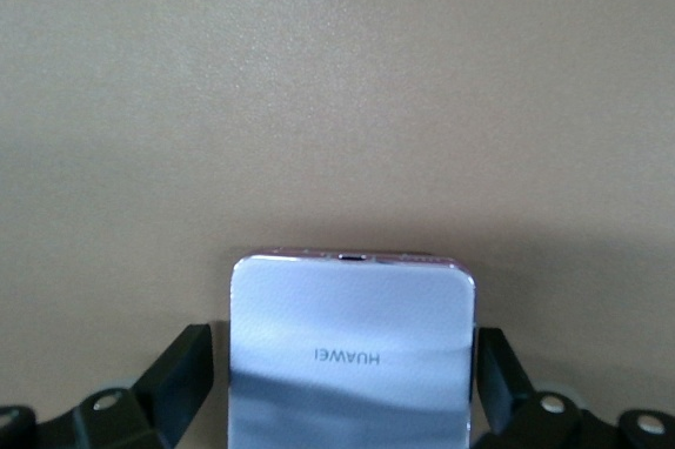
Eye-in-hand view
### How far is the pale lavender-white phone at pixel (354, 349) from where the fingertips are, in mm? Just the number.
34

